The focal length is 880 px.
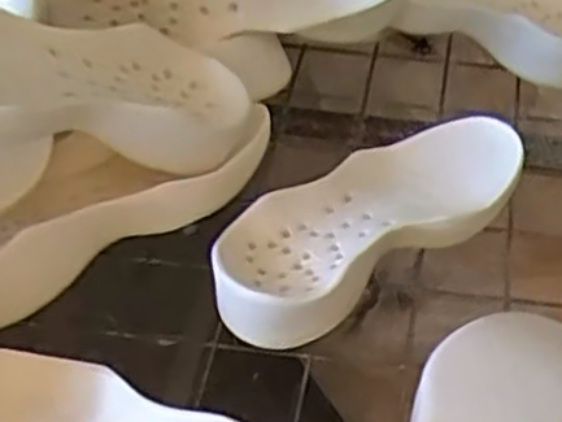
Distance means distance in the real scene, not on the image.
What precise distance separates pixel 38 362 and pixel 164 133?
166 mm

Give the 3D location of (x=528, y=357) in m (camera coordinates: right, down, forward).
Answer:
(0.156, 0.092, 0.536)

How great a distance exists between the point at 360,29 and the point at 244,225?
8.27 inches

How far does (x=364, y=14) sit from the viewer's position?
70.5 cm

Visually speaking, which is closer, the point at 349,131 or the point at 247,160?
the point at 247,160

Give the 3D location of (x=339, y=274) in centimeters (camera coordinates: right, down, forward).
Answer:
(3.9, 4.3, 58.2)

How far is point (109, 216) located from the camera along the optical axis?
1.969 ft

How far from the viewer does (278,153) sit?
711 mm

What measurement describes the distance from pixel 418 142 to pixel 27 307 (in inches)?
12.24

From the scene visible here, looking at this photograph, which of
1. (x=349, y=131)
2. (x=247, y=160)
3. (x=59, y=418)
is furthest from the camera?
(x=349, y=131)

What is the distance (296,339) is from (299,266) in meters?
0.052

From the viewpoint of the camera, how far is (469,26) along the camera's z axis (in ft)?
2.449

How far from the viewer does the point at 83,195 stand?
66.2 centimetres

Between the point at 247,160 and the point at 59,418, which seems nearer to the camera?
the point at 59,418

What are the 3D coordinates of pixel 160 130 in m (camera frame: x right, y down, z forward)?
(-0.075, -0.050, 0.599)

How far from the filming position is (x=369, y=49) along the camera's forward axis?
32.67 inches

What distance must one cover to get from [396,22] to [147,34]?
0.213 metres

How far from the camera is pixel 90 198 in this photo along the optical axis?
2.172ft

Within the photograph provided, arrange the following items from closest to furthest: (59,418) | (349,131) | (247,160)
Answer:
(59,418), (247,160), (349,131)

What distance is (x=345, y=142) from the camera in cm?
73.5

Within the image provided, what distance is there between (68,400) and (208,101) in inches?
9.16

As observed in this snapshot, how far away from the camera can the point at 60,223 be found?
0.580 meters
